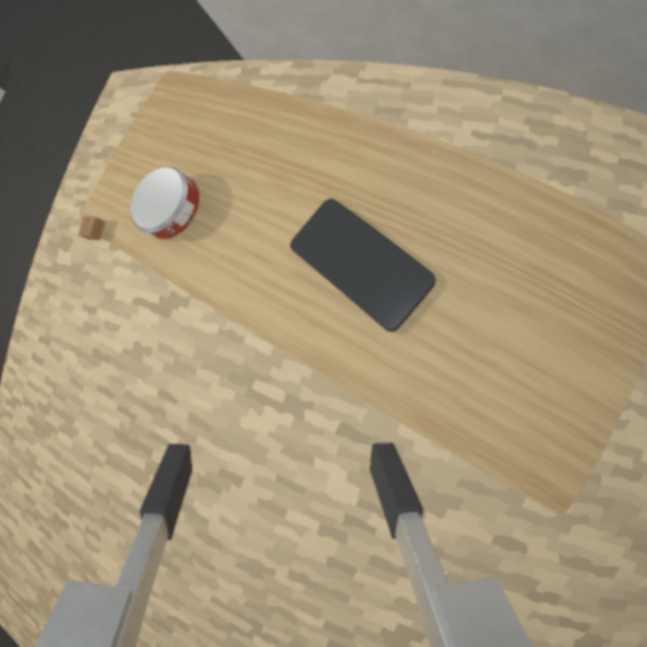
Only counting the approach direction, the phone at [363, 264] is forward of the fingertip plane by 27.0 cm.
Between the can at [165, 202] and the spot at pixel [554, 592], my fingertips are closest to the spot at pixel [554, 592].
The straight-line distance between the gripper tips and the spot at pixel [348, 561] is 29.0 cm.
The phone at [363, 264] lies to the gripper's right.
In the photo, the spot at pixel [502, 363] is found to the right of the gripper.
The depth of the spot at pixel [502, 363] is 35.8 cm.
